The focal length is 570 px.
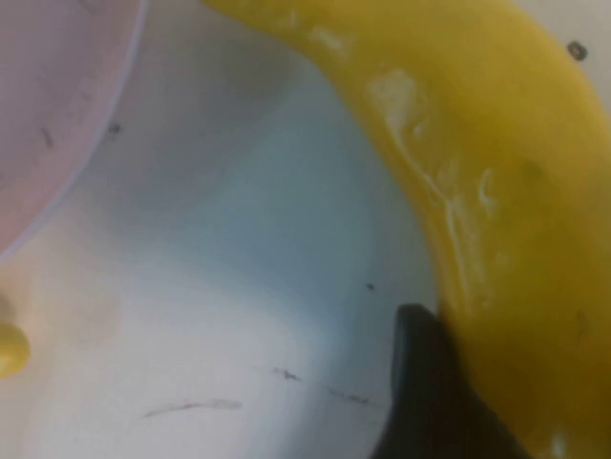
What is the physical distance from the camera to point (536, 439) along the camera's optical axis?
10.0cm

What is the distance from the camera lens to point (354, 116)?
0.12 meters

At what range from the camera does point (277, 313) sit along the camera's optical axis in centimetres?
13.3

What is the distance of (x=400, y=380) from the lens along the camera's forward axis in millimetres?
87

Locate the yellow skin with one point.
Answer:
[476,163]

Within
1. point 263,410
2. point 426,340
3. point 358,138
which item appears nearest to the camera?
point 426,340

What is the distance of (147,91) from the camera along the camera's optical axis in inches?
4.78

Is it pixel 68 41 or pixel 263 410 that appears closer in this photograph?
pixel 68 41

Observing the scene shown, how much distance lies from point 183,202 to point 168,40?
1.33 inches

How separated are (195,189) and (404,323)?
0.05 metres

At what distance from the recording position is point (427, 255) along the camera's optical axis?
12.3cm

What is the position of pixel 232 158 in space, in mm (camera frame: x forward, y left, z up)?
(124, 14, 17)

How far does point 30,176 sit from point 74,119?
0.02 metres

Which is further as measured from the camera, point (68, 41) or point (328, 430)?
point (328, 430)

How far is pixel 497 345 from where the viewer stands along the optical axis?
0.10 m

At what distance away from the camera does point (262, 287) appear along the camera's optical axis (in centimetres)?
13.1

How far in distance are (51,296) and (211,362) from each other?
1.59 inches

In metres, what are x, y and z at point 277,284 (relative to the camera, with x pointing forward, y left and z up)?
(0.131, 0.005, -0.011)
